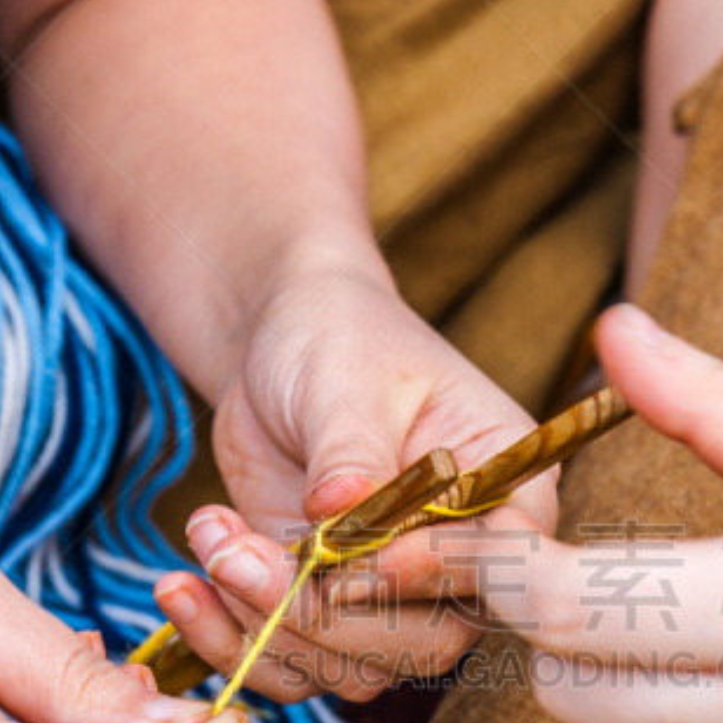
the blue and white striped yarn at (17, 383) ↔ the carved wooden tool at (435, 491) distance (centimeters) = 17.6
